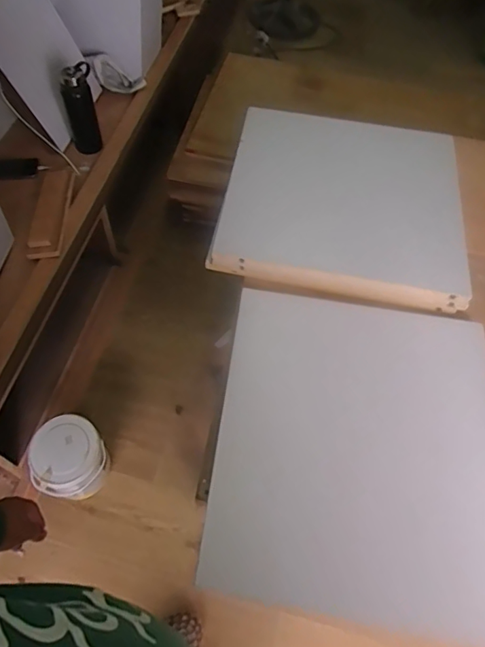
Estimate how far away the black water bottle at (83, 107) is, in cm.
151.5
